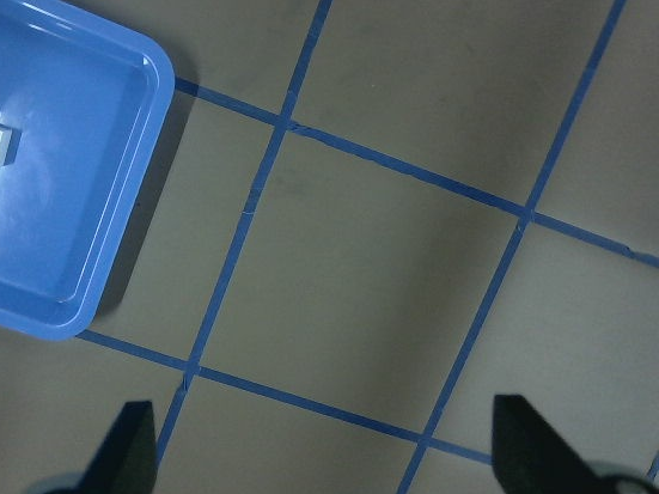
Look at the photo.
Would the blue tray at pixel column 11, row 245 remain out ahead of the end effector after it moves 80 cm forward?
no
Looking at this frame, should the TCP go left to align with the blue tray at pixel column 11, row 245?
yes
